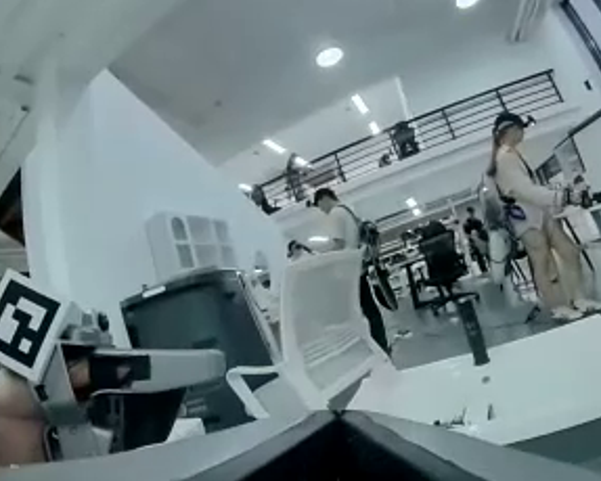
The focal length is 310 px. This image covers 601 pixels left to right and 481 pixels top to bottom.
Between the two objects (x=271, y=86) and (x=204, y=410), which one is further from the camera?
(x=271, y=86)

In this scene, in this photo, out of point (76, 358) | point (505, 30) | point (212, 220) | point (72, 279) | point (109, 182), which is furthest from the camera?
point (505, 30)

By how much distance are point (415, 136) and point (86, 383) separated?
23.643ft

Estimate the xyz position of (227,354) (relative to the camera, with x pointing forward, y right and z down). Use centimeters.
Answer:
(145.6, -35.7, 53.9)

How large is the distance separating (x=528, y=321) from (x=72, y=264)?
3041 mm

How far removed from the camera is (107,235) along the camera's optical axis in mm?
2540

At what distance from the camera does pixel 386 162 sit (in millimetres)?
6913

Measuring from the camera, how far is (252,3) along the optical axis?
4.83 meters

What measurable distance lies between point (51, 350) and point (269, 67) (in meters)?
7.23

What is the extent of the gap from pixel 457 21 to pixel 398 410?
25.149 feet

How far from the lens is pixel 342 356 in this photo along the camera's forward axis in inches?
44.69

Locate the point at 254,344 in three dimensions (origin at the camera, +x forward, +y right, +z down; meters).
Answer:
(1.660, -0.255, 0.555)

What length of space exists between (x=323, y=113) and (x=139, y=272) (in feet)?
20.14

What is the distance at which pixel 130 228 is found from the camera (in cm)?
281.2

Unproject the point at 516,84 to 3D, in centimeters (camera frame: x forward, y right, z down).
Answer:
(532.4, 433.4, -330.1)

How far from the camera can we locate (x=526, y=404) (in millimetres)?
478

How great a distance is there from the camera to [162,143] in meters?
3.58

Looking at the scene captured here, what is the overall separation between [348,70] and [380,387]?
7376mm

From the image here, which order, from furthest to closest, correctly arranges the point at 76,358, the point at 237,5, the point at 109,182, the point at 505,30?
the point at 505,30 > the point at 237,5 > the point at 109,182 > the point at 76,358

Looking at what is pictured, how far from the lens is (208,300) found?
1515 mm

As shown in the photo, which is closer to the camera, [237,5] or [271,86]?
[237,5]

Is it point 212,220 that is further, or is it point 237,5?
point 237,5

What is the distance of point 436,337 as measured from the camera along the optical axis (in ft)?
8.78
